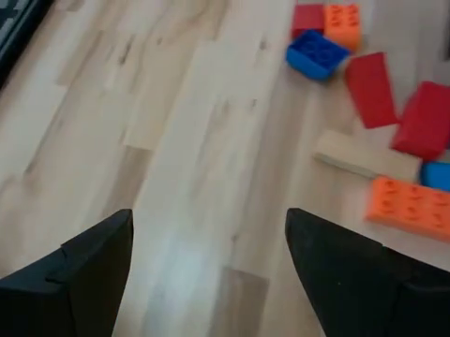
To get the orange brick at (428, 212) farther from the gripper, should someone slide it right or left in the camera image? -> right
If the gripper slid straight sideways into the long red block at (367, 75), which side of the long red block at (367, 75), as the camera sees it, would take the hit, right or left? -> left
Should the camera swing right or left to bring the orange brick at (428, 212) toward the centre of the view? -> right
